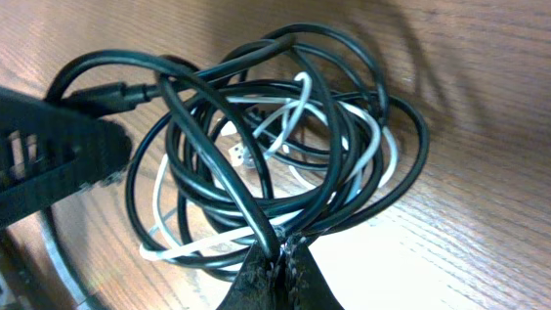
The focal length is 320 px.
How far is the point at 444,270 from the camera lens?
0.152 m

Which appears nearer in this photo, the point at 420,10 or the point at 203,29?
the point at 420,10

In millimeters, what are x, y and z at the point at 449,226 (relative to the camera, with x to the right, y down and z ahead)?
(83, 34, 152)

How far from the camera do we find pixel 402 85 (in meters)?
0.165

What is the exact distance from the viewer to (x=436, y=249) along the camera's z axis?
0.154 m

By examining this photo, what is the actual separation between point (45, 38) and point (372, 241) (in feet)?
1.463

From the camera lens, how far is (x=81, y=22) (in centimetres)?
34.3

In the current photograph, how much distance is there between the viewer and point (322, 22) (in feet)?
0.624

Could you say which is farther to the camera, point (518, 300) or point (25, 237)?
point (25, 237)

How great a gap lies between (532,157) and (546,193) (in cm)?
1.5

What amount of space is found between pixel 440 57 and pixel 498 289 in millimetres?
111

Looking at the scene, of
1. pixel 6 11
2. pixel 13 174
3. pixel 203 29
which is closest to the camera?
pixel 13 174

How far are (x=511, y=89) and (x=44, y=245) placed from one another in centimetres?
45.7

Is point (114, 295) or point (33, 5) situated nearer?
point (114, 295)

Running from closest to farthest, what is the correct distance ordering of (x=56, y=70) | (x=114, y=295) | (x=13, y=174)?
(x=13, y=174) → (x=114, y=295) → (x=56, y=70)

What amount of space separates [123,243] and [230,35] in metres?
0.205

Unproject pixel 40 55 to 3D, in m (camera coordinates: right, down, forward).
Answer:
(-0.297, -0.126, 0.392)

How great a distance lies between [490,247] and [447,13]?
11.3 cm

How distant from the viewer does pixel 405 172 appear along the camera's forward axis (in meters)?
0.163

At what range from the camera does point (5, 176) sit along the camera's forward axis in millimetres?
89

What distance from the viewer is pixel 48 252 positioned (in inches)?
14.10

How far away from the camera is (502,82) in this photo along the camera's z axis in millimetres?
143

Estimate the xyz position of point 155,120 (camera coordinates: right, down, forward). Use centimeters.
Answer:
(-10.2, -2.9, 26.9)
